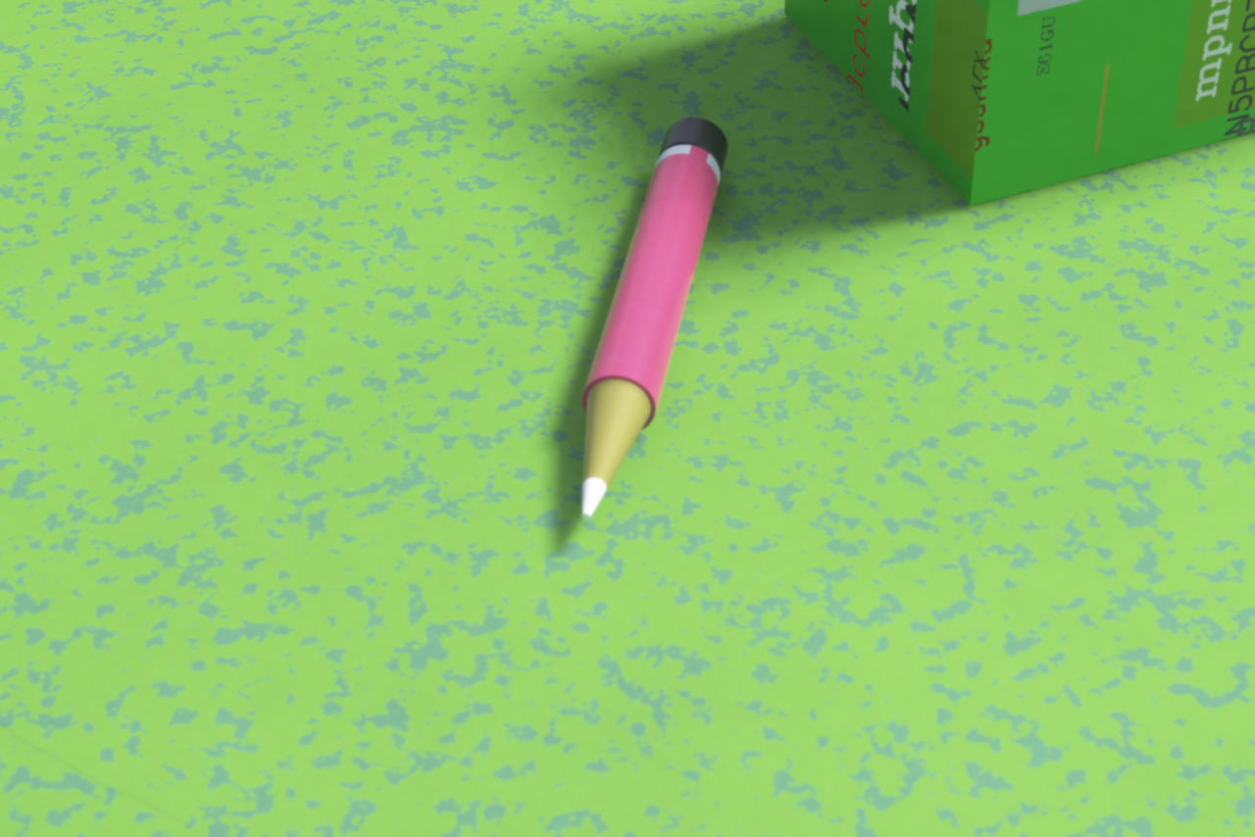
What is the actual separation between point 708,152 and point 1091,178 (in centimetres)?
6.9

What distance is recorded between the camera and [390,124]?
1.401ft

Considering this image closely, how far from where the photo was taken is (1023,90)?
1.285 feet

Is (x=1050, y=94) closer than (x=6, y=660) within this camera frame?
No

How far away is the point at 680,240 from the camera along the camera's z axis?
0.379 metres

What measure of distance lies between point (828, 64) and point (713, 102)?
1.01 inches

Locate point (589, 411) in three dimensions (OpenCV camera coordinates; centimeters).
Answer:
(-0.6, -0.1, 34.9)

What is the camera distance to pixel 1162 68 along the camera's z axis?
0.401 metres

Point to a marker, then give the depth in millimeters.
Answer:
[649, 300], 365 millimeters

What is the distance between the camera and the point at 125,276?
39.1 cm

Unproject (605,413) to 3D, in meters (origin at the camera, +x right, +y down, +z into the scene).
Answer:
(-0.003, -0.001, 0.346)

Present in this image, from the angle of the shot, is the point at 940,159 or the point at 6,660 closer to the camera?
the point at 6,660

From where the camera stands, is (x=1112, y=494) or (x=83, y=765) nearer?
(x=83, y=765)

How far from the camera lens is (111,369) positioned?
0.371 metres

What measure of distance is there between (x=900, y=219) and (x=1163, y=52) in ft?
0.174

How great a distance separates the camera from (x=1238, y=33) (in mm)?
404

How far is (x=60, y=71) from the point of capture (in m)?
0.443

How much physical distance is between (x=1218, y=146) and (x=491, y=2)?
0.144 metres
